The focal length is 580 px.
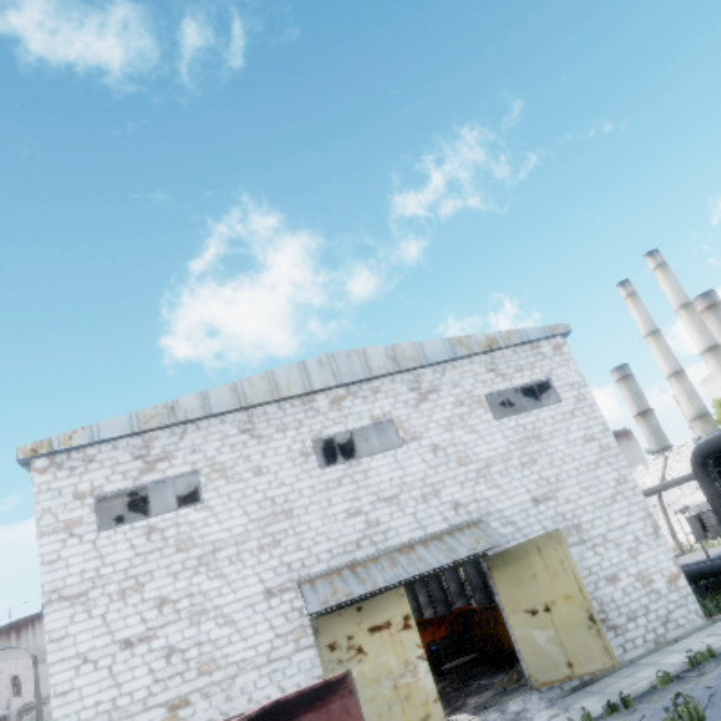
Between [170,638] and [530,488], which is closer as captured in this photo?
[170,638]

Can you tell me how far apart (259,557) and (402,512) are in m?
4.50

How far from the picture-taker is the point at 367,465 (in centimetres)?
1897

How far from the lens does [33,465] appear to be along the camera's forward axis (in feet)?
58.1

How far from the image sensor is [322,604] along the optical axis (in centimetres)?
1560

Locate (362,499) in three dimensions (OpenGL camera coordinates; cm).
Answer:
(14, -451, -1845)

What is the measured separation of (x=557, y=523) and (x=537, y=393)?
7.06 meters

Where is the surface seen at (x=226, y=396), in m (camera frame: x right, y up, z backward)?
(-4.20, -1.26, -19.10)

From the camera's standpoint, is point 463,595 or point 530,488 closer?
point 530,488

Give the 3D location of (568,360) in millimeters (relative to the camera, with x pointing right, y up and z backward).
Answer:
(8172, -129, -21881)

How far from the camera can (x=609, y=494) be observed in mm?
19598

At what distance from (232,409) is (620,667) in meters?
14.2

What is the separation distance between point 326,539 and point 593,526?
900cm

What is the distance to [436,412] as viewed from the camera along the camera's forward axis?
20.1m

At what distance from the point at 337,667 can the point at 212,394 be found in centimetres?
889

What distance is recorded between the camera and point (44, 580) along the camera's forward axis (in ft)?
53.9

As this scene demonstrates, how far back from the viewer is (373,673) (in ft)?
51.6

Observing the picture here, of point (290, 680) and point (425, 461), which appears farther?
point (425, 461)

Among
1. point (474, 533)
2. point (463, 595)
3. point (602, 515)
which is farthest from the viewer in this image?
point (463, 595)

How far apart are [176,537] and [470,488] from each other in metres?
9.16

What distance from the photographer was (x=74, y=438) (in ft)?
58.8

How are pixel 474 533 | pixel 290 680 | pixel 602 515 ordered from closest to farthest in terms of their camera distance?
pixel 290 680, pixel 474 533, pixel 602 515

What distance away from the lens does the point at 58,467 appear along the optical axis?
17.8 metres
